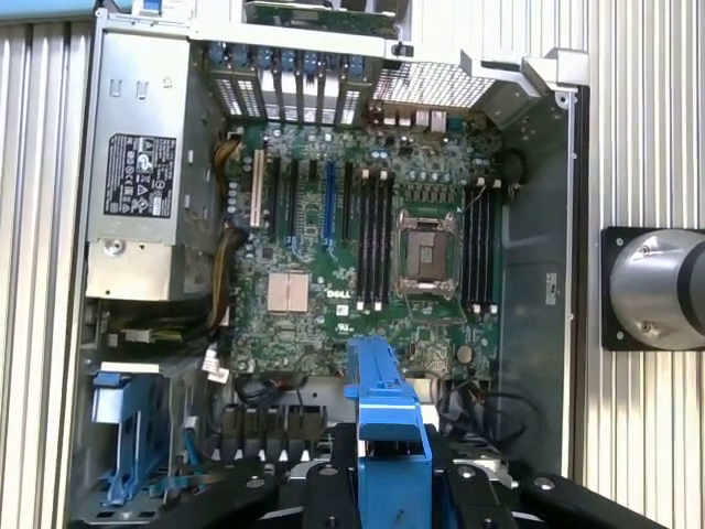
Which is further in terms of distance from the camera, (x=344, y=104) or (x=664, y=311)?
(x=664, y=311)

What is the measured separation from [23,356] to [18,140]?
0.247m

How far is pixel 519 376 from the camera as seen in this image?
1.518 ft

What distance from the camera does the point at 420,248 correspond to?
508 millimetres

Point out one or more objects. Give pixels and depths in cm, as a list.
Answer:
- motherboard [364,243]: 50.1 cm

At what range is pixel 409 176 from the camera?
0.510 m

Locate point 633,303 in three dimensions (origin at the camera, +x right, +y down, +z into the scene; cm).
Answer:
(34.4, 4.2, 52.3)

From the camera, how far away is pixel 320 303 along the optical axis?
1.621ft

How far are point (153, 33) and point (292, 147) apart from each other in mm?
188

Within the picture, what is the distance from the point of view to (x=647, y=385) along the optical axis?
0.561 meters

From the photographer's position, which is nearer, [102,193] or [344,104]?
[102,193]

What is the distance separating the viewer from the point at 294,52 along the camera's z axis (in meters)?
0.358

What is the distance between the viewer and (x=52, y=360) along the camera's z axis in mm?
486

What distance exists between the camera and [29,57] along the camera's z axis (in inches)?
19.71

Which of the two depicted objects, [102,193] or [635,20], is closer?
[102,193]

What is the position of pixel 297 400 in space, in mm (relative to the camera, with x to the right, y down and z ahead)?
(-61, 149, 493)

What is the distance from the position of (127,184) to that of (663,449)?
2.265ft

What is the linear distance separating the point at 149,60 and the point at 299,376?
0.340 m
